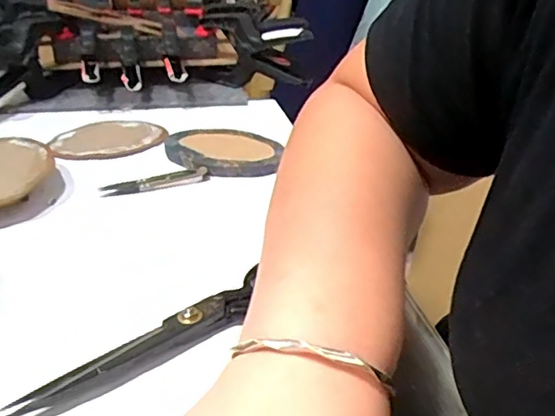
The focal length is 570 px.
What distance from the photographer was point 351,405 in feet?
0.666

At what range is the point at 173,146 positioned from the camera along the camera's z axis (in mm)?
599

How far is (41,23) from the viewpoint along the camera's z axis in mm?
742

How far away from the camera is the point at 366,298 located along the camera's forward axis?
0.230m

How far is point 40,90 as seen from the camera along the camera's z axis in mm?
725

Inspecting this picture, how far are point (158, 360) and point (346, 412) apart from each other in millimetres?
179

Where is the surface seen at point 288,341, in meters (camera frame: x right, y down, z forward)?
(0.004, 0.051, 0.215)

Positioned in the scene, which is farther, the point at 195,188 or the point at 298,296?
the point at 195,188

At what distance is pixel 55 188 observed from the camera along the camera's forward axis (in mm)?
520

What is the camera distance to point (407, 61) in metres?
0.310

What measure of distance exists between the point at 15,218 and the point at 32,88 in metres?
0.289

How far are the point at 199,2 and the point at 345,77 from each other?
631mm

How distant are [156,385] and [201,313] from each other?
52 mm

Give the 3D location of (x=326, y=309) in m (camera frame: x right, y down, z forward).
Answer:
(0.019, 0.040, 0.222)

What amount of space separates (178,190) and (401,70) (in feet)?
0.977

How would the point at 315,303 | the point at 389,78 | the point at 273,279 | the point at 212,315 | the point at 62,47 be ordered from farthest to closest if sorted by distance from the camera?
1. the point at 62,47
2. the point at 212,315
3. the point at 389,78
4. the point at 273,279
5. the point at 315,303

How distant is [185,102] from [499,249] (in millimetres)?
533

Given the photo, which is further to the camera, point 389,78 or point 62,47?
point 62,47

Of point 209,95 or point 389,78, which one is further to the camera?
point 209,95

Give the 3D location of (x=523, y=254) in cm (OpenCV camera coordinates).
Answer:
(12.0, 2.3, 27.7)

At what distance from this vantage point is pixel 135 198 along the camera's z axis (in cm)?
54.0

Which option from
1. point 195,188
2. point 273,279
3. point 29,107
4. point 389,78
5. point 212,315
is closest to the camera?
point 273,279

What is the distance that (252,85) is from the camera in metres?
0.777
